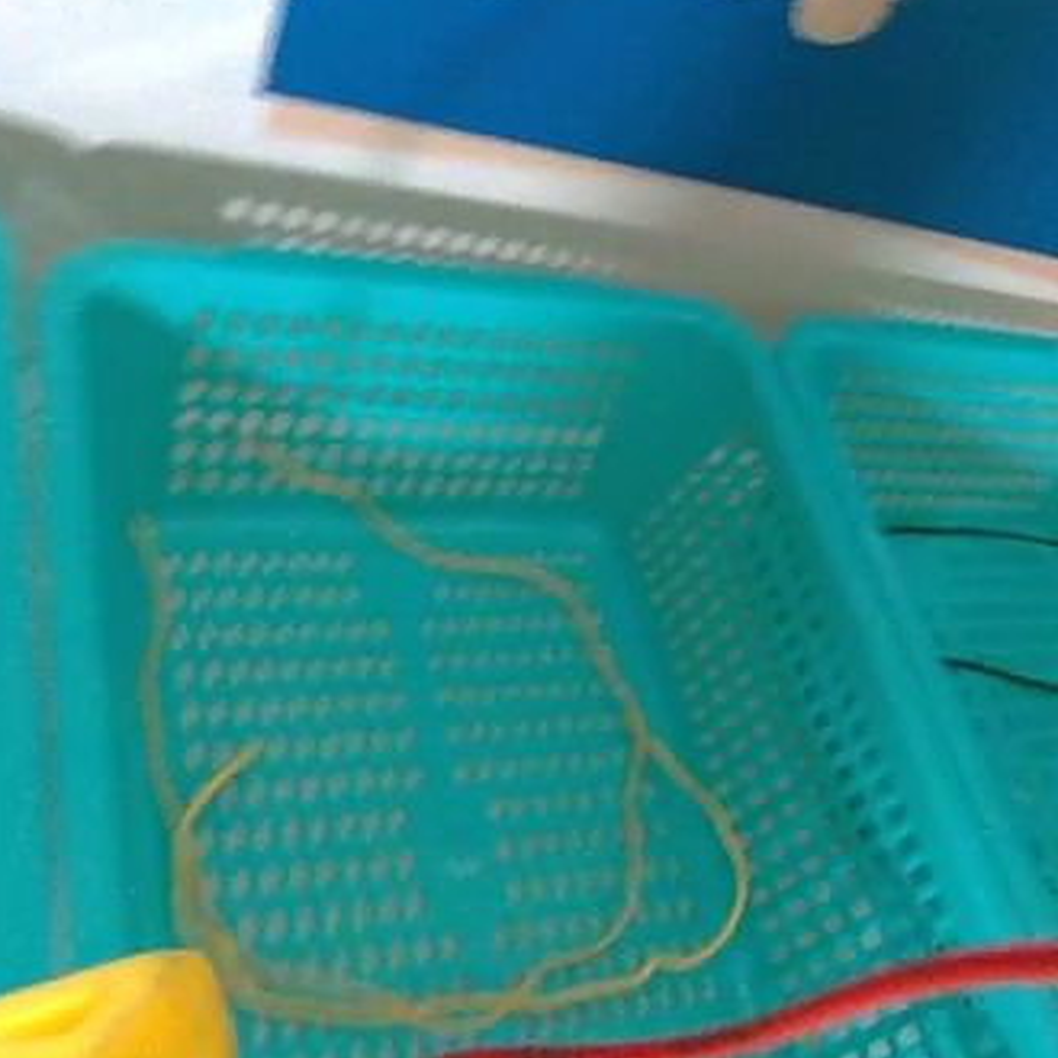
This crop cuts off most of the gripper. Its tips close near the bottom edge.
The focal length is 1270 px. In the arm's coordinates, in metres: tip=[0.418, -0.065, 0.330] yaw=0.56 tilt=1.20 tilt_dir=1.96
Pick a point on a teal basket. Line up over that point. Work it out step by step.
Teal basket: pixel (416, 837)
Going straight down, the gripper lands: below the image
Gap right in the image ~ 0.043 m
Gap up in the image ~ 0.172 m
Image right, in the arm's axes = (cos(yaw), sin(yaw)) = (cos(0.56), sin(0.56)) = (0.847, 0.531)
Image up, in the arm's axes = (-sin(yaw), cos(yaw)) = (-0.531, 0.847)
Move = gap right * image right + gap up * image up = 0.043 * (0.847, 0.531) + 0.172 * (-0.531, 0.847) = (-0.055, 0.169) m
New position = tip + move = (0.418, -0.065) + (-0.055, 0.169) = (0.363, 0.104) m
Distance to move = sqrt((-0.055)**2 + 0.169**2) = 0.178 m
Lined up before the move (within 0.02 m)? 0.178 >= 0.02, so no
